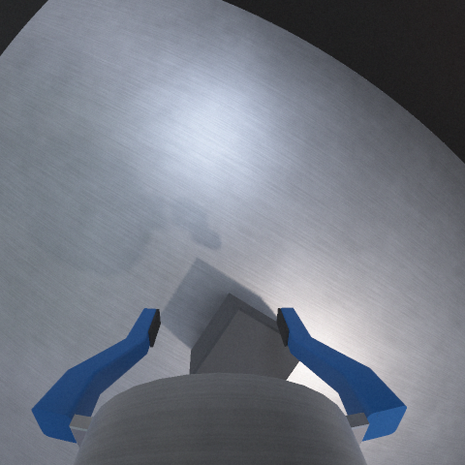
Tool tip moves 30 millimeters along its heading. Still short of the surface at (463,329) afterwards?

Yes

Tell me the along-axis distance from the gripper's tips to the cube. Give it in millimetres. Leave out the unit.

13

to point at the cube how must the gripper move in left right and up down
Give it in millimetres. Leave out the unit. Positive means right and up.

[14, -27]

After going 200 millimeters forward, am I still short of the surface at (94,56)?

No

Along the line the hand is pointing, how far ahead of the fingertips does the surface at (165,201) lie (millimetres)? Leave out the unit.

89

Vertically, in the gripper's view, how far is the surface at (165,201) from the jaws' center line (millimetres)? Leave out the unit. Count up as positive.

47

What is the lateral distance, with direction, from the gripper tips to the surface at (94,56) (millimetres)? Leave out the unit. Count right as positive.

-113

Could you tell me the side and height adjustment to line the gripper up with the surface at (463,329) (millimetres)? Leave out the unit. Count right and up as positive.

[266, -82]

